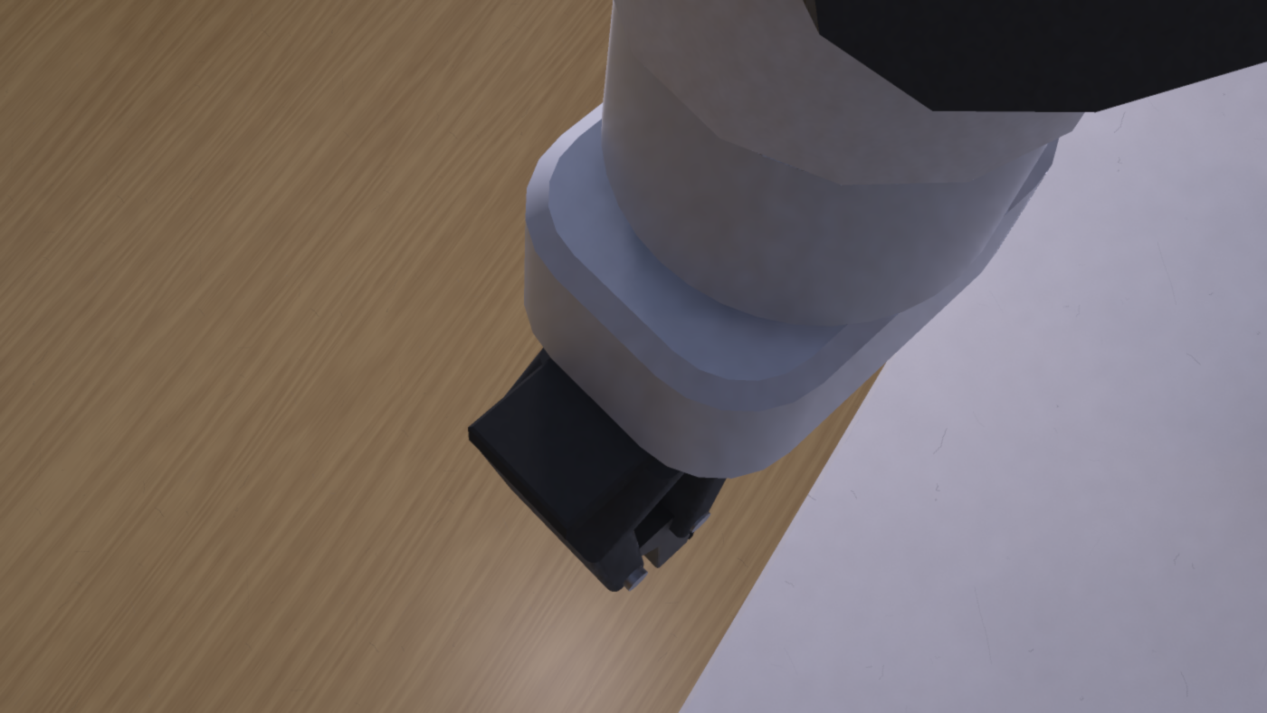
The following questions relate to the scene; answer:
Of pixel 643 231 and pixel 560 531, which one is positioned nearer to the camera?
pixel 643 231

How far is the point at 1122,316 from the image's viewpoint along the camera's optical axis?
0.612 meters

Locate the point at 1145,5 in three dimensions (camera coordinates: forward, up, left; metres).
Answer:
(0.102, 0.023, -0.034)

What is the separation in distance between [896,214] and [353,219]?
48.02 inches

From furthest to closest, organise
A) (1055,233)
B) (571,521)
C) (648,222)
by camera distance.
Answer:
(1055,233) → (571,521) → (648,222)

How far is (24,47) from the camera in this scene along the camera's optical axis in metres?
1.411

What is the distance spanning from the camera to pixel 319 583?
1.209 m

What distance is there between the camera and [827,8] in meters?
0.089

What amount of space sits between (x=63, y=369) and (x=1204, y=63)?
127.6cm

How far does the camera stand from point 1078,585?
56.6 centimetres

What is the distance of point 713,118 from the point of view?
15.0 centimetres

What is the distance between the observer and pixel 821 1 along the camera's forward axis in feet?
0.290

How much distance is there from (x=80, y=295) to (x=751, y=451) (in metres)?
1.210

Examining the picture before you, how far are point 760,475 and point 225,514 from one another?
43.1 centimetres

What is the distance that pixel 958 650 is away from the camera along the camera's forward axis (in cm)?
55.5

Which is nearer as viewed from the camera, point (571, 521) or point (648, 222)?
point (648, 222)

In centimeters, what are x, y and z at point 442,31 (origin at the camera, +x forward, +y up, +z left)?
(142.9, 30.2, 17.7)

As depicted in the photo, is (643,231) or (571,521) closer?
(643,231)

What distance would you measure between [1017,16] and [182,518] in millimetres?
1204

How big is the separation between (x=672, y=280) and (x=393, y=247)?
116.7 centimetres

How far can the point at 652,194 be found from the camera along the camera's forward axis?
177 millimetres

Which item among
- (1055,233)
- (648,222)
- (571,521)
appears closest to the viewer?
(648,222)

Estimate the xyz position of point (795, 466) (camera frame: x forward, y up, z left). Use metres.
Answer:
(1.259, -0.090, -0.132)
